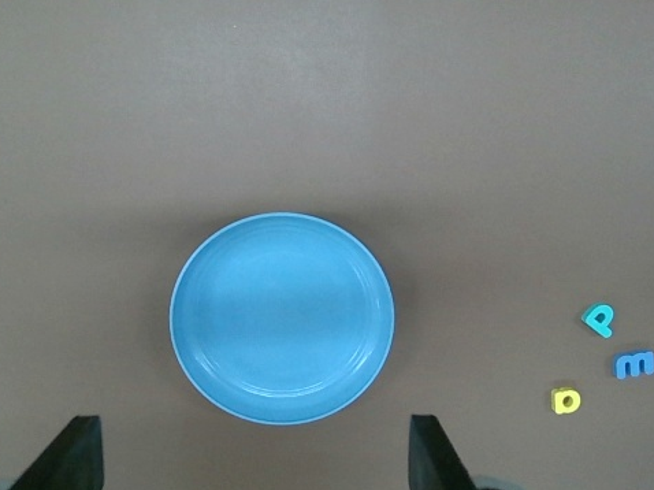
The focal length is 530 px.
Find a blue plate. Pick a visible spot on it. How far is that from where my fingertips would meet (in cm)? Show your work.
Where the fingertips would meet: at (256, 428), depth ≈ 16.4 cm
Blue plate: at (283, 311), depth ≈ 48.5 cm
Ahead = object depth − fingertip depth = 48.5 − 16.4 = 32.1 cm
Right of the fingertips ≈ 0.5 cm
Down from the fingertips ≈ 1.4 cm
Distance = √(ahead² + right² + down²) = √(32.1² + 0.5² + 1.4²) = 32.1 cm
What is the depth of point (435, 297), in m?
0.49
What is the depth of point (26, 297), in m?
0.48
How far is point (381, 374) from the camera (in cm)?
50.3
